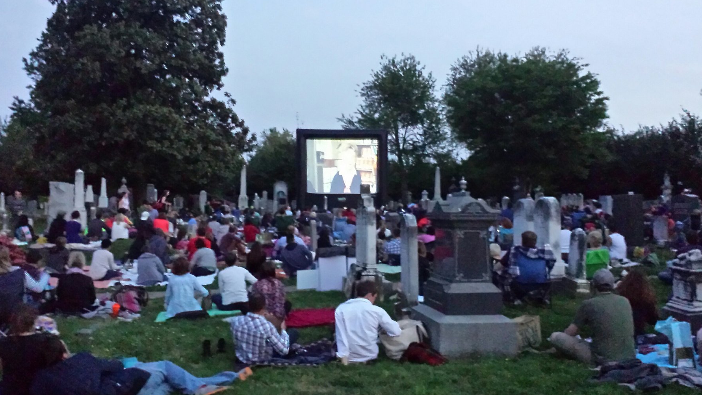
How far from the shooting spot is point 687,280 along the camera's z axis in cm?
911

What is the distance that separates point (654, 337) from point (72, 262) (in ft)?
26.6

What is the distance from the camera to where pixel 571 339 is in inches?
299

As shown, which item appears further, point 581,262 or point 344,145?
point 344,145

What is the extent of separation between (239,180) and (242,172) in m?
14.3

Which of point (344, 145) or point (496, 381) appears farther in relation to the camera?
point (344, 145)

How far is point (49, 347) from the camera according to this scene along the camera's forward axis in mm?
5238

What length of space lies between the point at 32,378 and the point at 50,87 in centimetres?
2657

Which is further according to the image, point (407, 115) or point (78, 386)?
point (407, 115)

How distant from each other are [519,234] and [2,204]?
26127mm

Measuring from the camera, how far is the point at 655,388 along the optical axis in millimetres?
6302

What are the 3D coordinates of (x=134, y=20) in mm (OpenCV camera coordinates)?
(-8985, -7344, 29363)

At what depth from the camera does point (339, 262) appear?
1332 centimetres

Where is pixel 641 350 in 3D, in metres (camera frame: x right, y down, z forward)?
(3.31, 1.75, 8.03)

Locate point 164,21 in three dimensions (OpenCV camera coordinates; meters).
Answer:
(-7.91, -7.48, 30.10)

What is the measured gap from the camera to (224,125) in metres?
31.9

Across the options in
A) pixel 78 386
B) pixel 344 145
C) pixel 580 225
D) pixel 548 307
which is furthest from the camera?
pixel 344 145

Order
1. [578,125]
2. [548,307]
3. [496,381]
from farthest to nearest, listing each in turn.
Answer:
[578,125], [548,307], [496,381]

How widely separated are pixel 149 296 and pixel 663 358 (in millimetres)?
8447

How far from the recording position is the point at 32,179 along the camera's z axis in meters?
39.2

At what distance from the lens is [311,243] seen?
1897 centimetres

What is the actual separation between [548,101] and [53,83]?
25.1m

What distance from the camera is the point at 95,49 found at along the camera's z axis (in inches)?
1105
